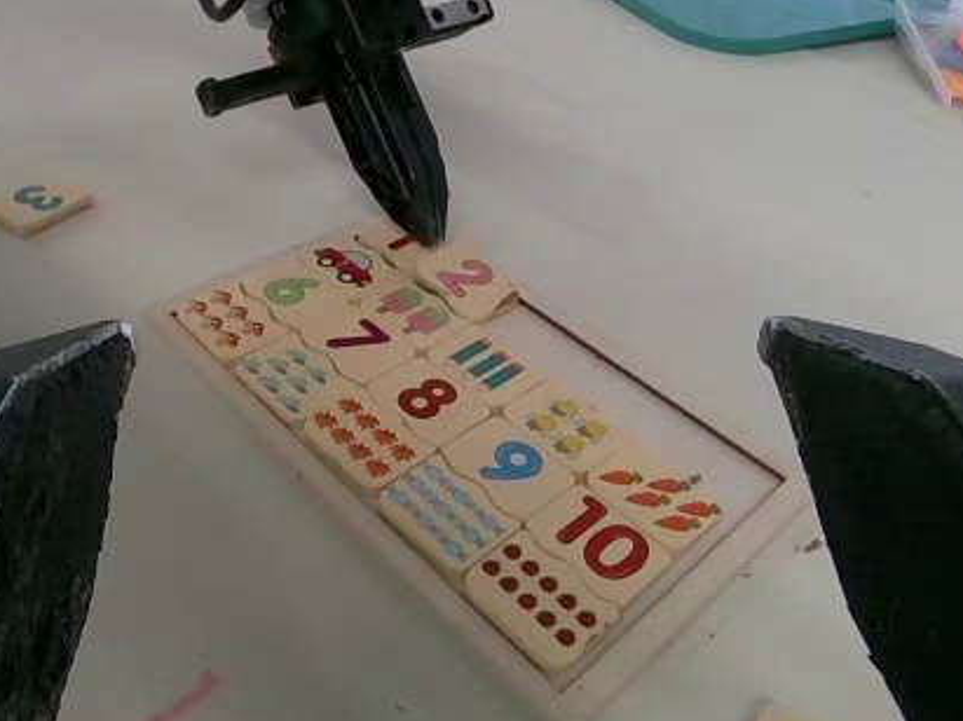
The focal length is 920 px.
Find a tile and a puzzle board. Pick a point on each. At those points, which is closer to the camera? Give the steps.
Tile: at (535, 600), depth ≈ 24.8 cm
Puzzle board: at (561, 506), depth ≈ 27.5 cm
Compare the depths: 24.8 < 27.5
Closer to the camera: tile
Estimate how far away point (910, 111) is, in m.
0.526
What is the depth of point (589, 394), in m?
0.316
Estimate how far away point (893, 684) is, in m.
0.079
